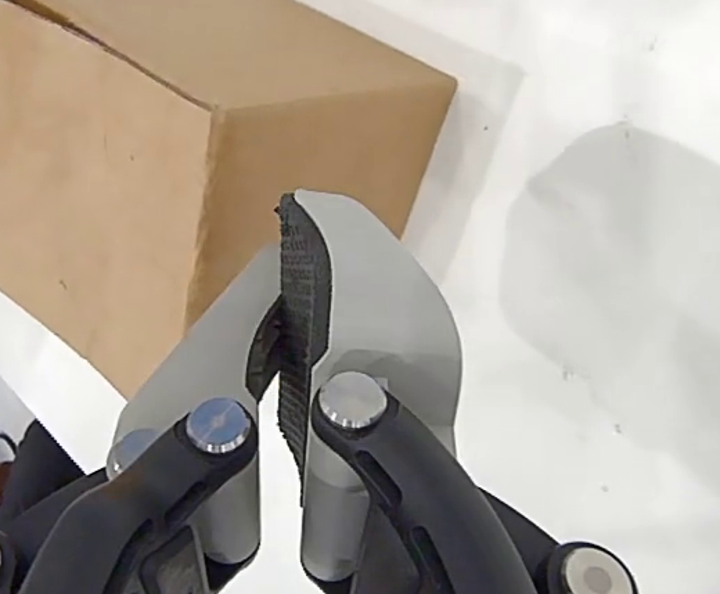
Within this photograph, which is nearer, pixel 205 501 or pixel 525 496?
pixel 205 501

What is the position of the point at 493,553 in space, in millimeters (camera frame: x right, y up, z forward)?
(13, -26, 71)

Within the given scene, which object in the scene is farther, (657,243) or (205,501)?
(657,243)

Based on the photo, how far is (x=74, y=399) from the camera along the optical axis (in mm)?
388

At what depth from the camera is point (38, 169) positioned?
15.7cm

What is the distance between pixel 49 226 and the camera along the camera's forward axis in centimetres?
16.2

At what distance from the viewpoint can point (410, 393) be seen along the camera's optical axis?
9.7cm

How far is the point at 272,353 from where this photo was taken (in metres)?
0.11

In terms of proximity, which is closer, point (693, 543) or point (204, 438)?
point (204, 438)

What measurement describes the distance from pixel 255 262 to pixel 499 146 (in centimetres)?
7.5

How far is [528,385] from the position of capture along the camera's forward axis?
17.9cm

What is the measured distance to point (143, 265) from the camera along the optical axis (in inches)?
5.58

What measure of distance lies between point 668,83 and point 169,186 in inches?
4.09

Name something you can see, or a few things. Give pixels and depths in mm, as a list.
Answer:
- carton (126, 171): 136 mm

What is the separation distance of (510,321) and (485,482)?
0.169 ft

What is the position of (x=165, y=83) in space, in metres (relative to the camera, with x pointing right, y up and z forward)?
(-0.039, 0.041, 0.122)

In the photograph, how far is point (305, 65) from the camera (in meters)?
0.15

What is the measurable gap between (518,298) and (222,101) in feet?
0.30
